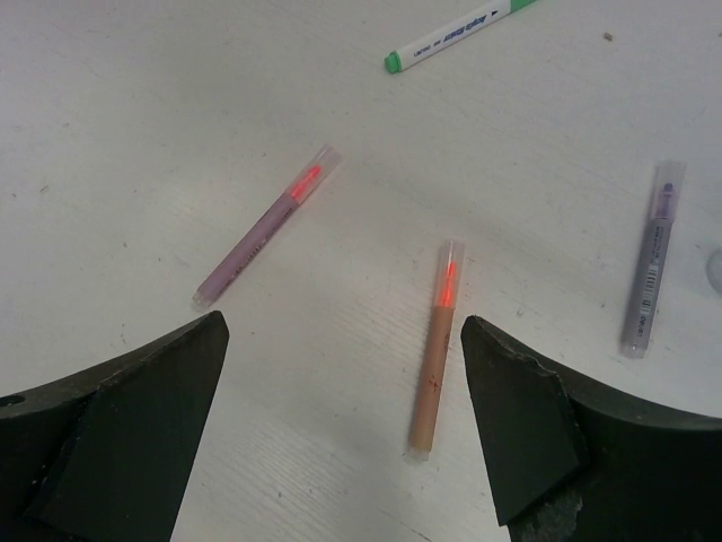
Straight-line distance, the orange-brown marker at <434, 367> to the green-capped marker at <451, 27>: 21.5 cm.
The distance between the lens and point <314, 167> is 26.5 cm.
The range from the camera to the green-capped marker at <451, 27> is 28.3 cm.
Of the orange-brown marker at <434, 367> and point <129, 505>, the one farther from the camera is the orange-brown marker at <434, 367>.
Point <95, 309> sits 25.5 cm from the camera.
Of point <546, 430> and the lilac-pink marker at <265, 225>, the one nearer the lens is point <546, 430>.
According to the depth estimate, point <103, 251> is 26.3 cm from the camera.
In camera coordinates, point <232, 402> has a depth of 24.2 cm.
